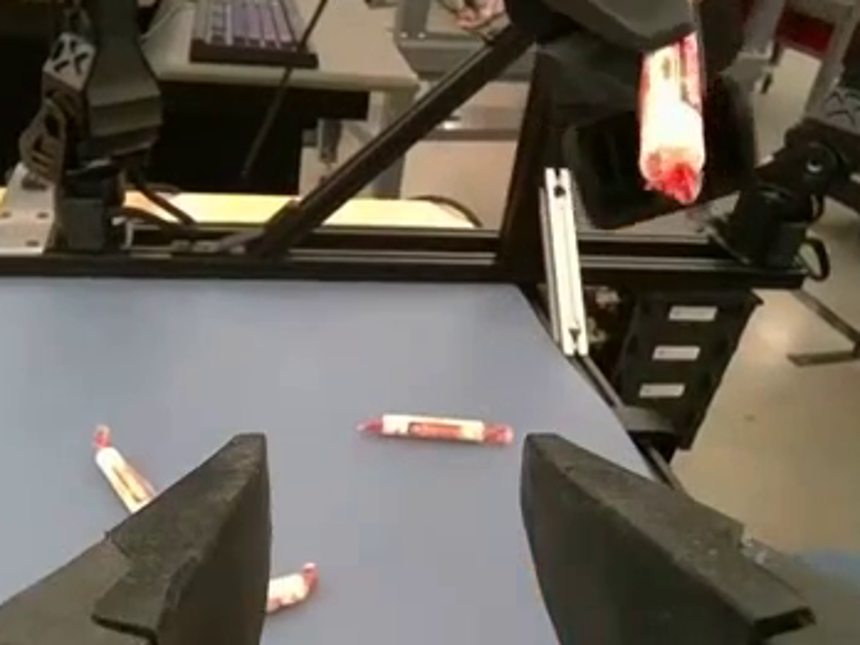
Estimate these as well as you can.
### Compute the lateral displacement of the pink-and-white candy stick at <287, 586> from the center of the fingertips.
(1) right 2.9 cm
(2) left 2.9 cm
(2) left 2.9 cm

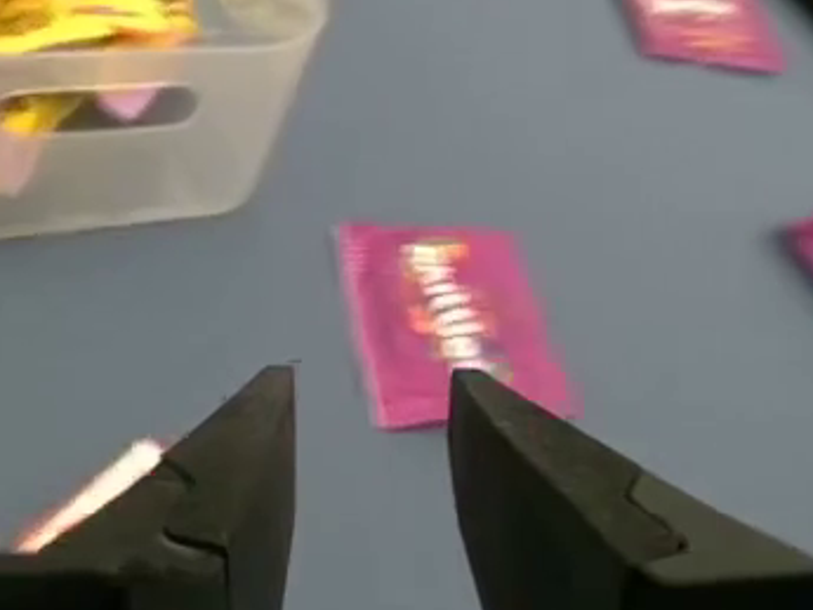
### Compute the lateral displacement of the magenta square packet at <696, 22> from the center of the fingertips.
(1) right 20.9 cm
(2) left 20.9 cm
(1) right 20.9 cm

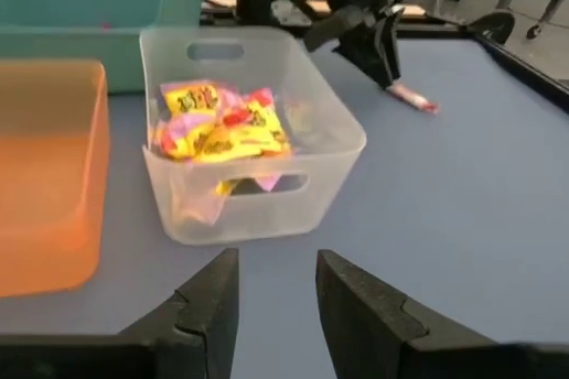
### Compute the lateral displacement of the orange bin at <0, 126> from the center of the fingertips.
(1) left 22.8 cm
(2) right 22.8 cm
(1) left 22.8 cm

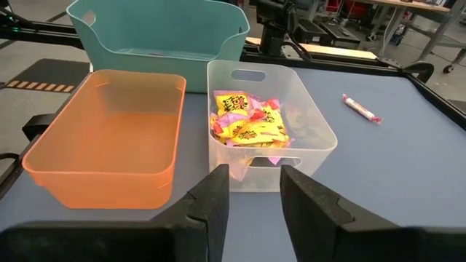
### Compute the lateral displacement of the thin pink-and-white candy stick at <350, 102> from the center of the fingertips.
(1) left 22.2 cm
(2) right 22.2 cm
(2) right 22.2 cm

